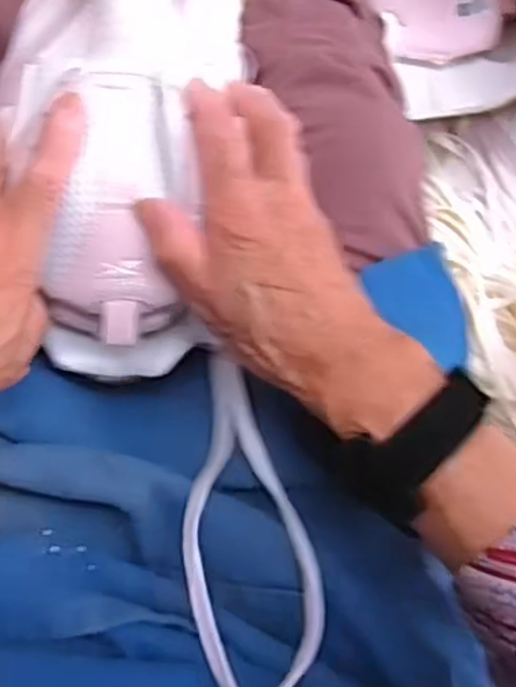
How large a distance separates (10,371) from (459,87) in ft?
1.399

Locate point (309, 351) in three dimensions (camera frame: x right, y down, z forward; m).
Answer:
(0.020, 0.002, 0.333)

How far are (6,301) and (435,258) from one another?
216 mm

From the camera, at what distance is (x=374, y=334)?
34.1 centimetres

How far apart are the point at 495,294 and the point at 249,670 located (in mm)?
381

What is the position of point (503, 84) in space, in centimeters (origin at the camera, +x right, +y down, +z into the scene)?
(17.8, -19.2, 57.6)

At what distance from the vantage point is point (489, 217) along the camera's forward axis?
0.649 metres

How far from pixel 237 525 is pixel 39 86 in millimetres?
231

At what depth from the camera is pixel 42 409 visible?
0.382 m

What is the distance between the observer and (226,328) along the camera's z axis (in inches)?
13.40

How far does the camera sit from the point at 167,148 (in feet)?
1.134

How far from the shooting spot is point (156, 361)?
398mm

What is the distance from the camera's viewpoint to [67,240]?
34.2cm

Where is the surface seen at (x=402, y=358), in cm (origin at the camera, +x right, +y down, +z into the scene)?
(5.8, 0.4, 33.8)

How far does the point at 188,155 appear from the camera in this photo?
346 mm

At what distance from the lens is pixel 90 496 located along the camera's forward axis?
36.0cm

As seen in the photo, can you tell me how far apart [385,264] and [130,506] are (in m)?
0.170

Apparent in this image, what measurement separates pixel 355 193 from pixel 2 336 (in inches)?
7.43
